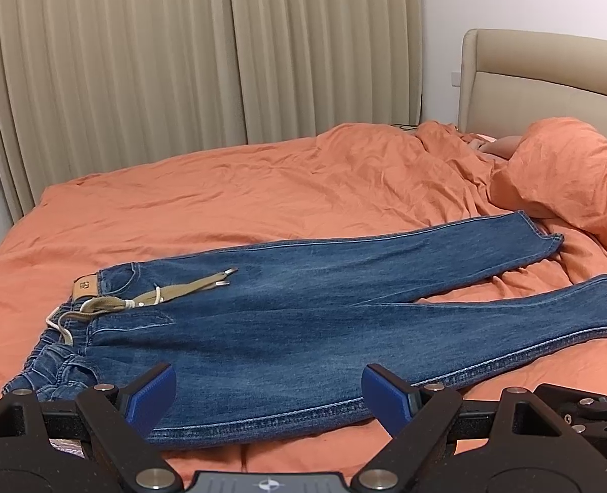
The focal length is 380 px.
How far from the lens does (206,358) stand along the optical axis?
18.38 inches

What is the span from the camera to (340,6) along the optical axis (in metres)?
1.721

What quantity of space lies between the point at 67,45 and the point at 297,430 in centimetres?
175.3

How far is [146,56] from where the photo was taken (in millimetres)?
1465

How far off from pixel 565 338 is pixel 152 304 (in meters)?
0.563

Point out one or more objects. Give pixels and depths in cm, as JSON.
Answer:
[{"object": "waistband", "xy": [83, 315], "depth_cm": 48.1}, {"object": "jeans", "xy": [267, 325], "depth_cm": 49.2}]

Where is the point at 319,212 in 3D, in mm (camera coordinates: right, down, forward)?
(36, -75, 841)

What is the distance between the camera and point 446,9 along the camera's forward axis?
5.793 ft

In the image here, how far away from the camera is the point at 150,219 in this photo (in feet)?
2.672

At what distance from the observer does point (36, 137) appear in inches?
52.87

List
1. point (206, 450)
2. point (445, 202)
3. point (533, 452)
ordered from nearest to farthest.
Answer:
point (533, 452) → point (206, 450) → point (445, 202)

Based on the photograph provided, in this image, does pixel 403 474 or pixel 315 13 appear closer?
pixel 403 474

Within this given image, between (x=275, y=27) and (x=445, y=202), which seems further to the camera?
(x=275, y=27)

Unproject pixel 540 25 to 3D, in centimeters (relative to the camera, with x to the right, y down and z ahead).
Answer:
(114.1, -107.5, 131.3)

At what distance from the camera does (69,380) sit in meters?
0.369

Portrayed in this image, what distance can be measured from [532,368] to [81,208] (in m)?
1.067

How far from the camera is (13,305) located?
19.68 inches

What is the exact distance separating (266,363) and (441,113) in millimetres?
2038
